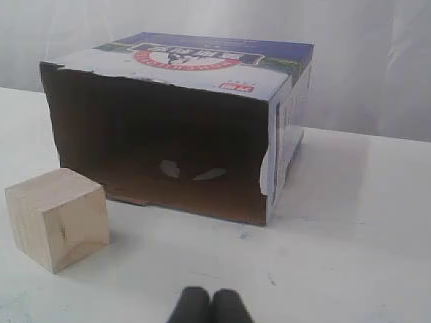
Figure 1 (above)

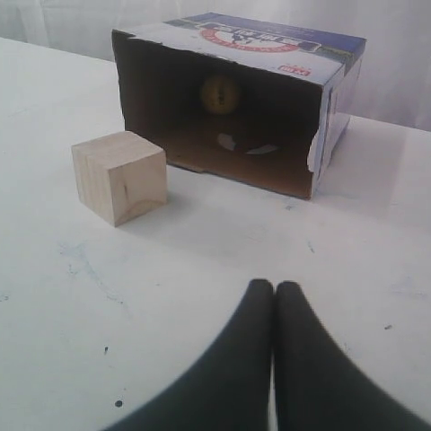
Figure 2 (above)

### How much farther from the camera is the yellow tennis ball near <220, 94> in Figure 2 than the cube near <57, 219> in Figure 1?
22.3 cm

